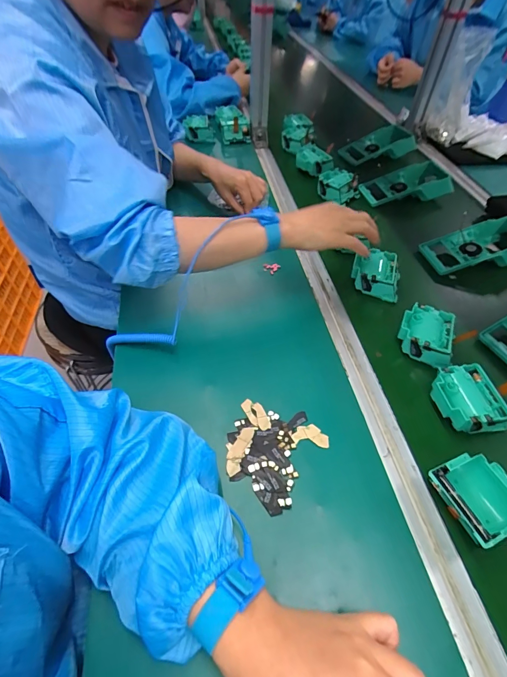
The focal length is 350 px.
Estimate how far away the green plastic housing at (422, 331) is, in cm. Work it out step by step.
Endpoints: (398, 331), (452, 348)
Real size ≈ 7.9 cm
Size in the image = √((452 - 398)² + (348 - 331)²) = 57 px
Distance = focal length × real size / size in the image = 350 × 7.9 / 57 = 48.5 cm
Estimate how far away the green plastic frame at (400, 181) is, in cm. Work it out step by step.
Endpoints: (364, 198), (448, 175)
Real size ≈ 19.3 cm
Size in the image = √((448 - 364)² + (198 - 175)²) = 87 px
Distance = focal length × real size / size in the image = 350 × 19.3 / 87 = 77.6 cm
